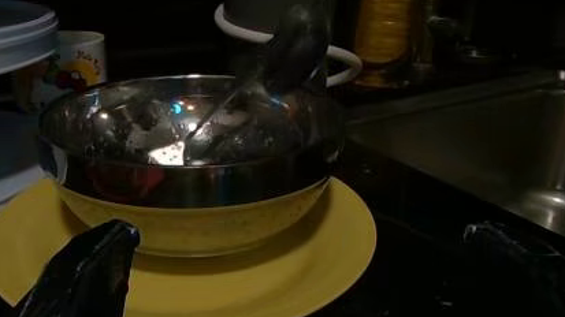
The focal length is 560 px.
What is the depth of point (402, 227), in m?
0.349
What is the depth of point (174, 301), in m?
0.273
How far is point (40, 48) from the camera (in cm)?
35.2
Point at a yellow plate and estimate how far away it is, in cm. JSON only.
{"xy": [182, 301], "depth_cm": 27.3}
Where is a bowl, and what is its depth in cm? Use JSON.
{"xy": [212, 196], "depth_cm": 24.7}
